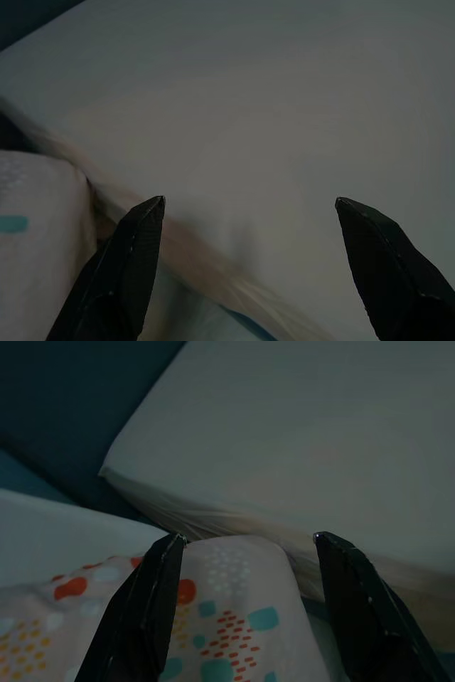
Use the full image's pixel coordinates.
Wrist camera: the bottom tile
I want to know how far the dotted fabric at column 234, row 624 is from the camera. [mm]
300 mm
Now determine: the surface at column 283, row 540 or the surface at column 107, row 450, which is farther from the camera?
the surface at column 107, row 450
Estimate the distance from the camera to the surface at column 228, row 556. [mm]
366 mm
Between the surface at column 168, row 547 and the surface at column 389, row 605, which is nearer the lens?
the surface at column 389, row 605
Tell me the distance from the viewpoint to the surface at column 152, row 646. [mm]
74 mm
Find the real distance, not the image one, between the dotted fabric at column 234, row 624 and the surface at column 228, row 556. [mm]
89 mm
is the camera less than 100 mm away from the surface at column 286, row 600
no
